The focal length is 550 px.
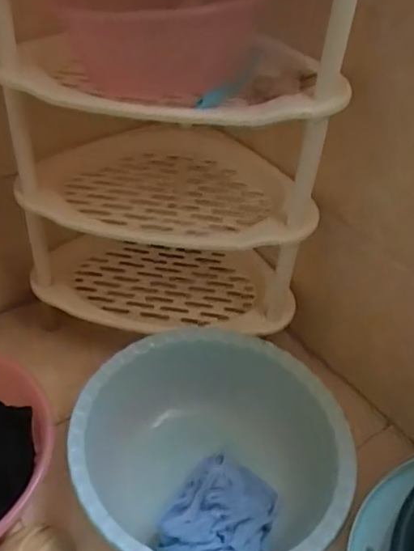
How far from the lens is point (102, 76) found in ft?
2.777

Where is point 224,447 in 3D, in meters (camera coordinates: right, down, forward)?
(0.026, 0.263, 0.851)

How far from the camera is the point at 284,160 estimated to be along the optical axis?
3.476 feet

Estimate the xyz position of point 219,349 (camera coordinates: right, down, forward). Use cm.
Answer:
(2.0, 11.7, 88.3)

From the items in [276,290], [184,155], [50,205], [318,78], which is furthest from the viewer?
[184,155]

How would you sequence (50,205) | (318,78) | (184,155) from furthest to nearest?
1. (184,155)
2. (50,205)
3. (318,78)

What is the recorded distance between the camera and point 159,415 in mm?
858

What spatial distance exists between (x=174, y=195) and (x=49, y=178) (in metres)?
0.214

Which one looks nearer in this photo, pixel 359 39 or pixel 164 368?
pixel 359 39

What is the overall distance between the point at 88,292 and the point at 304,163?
44.9cm

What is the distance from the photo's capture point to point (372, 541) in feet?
2.100

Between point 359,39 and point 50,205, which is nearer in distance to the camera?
point 359,39

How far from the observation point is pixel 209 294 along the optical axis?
3.413ft

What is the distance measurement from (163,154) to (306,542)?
26.16 inches

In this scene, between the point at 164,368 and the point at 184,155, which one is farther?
the point at 184,155

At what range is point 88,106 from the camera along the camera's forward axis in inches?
26.45

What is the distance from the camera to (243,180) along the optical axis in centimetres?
95.2

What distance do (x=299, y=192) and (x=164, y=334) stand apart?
11.89 inches

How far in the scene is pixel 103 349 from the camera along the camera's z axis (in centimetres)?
100.1

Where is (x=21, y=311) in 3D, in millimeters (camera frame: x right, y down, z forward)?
(-358, 69, 1044)

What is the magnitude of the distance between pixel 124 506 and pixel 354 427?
1.334 ft

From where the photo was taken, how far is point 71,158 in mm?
932

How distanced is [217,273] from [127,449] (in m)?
0.399
